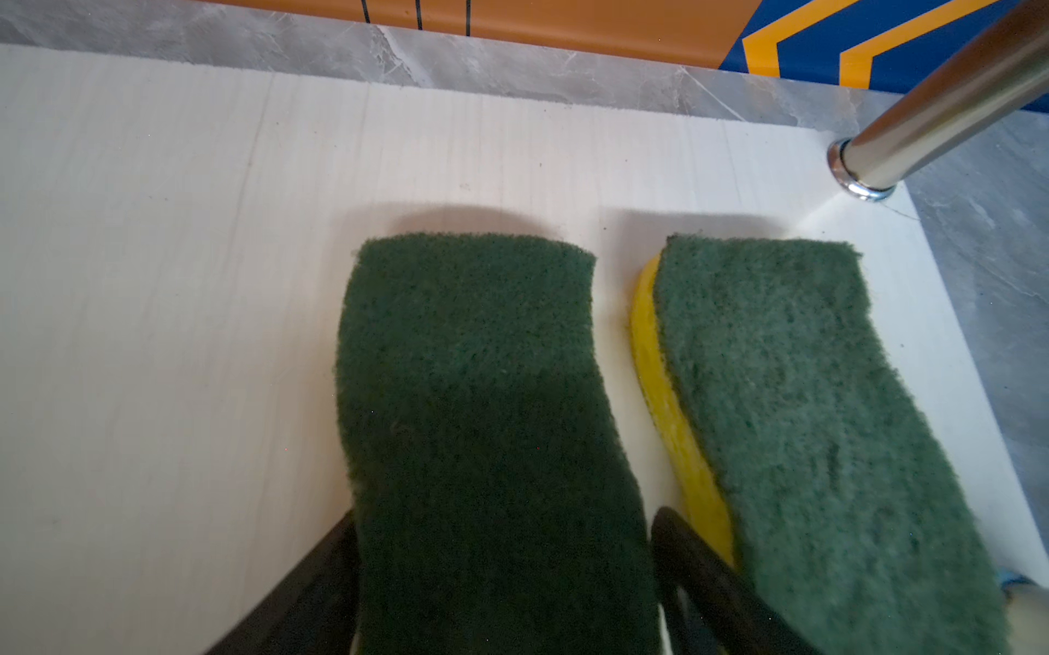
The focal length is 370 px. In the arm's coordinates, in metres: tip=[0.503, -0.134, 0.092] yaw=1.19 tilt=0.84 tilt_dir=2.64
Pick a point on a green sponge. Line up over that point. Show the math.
Green sponge: pixel (488, 408)
Spot straight below the gripper: (508, 533)
Gap right in the image ≈ -0.006 m
Gap up in the image ≈ 0.027 m
Image right, in the arm's axes = (cos(yaw), sin(yaw)) = (cos(1.19), sin(1.19)) = (0.372, 0.928)
Image up, in the arm's axes = (-sin(yaw), cos(yaw)) = (-0.928, 0.372)
Move = gap right × image right + gap up × image up = -0.006 × (0.372, 0.928) + 0.027 × (-0.928, 0.372) = (-0.027, 0.004) m
New position = tip + move = (0.503, -0.134) + (-0.027, 0.004) = (0.476, -0.130) m
Length of the move = √((-0.027)² + 0.004²) = 0.027 m
Lined up before the move (within 0.02 m)? 0.027 ≥ 0.02, so no
